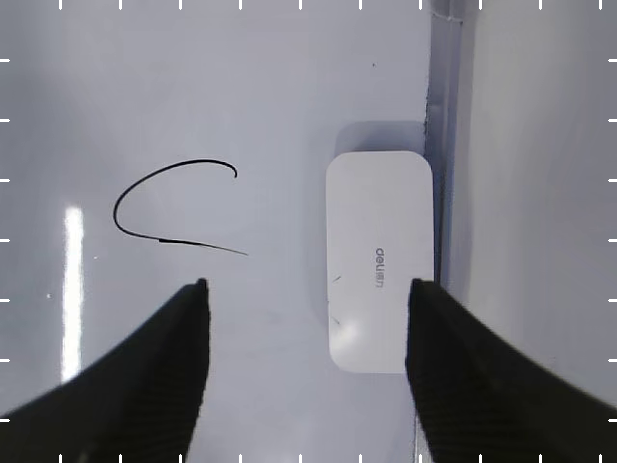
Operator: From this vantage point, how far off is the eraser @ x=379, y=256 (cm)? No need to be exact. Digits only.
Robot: 27
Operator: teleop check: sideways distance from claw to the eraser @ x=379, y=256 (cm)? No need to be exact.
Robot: 4 to the right
